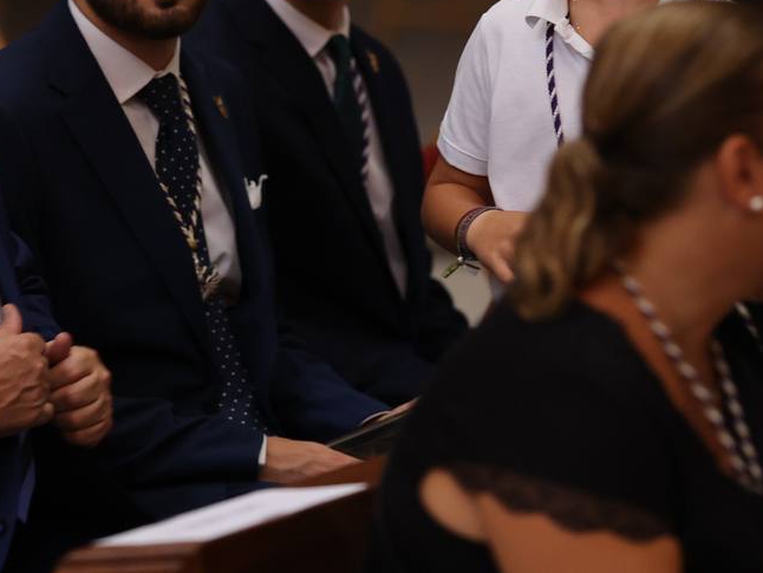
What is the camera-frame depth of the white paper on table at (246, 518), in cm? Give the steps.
Opposite edges: (96, 546), (364, 484)
Actual size parallel to the image plane ~ 27.0 cm
Apparent size = sqrt((364 - 96)**2 + (546 - 484)**2) = 275 px
Focal length ~ 4500 px
Depth = focal length * actual size / apparent size = 4500 * 27.0 / 275 = 441.8 cm
